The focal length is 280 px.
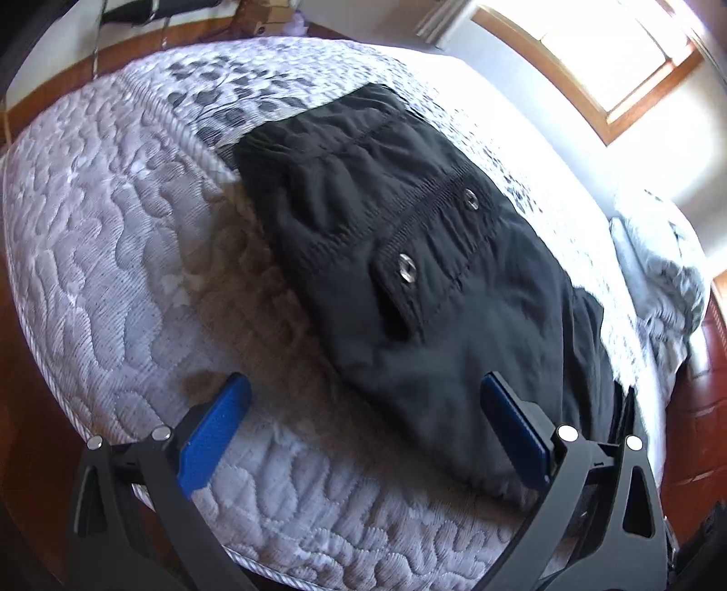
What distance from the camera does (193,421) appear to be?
0.071 metres

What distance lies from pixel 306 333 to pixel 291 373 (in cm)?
2.3

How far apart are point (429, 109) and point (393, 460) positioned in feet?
1.571

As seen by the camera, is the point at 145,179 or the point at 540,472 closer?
the point at 540,472

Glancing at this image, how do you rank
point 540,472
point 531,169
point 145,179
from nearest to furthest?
point 540,472
point 145,179
point 531,169

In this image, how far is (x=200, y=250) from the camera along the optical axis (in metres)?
0.133

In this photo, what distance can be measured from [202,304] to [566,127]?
2.220 m

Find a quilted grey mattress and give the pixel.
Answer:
(114, 236)

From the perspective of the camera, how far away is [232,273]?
0.449ft

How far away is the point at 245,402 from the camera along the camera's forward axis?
10.5cm

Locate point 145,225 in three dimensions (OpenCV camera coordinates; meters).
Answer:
(-0.124, -0.044, 0.121)

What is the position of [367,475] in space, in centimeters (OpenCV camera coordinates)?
(0.2, 8.6, 12.2)

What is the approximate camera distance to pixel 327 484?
0.369 ft

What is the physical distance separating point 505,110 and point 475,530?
4.281 feet

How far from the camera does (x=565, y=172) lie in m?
0.916

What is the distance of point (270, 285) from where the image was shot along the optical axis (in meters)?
0.144

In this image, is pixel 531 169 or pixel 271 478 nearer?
pixel 271 478

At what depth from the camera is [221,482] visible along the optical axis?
0.093 meters
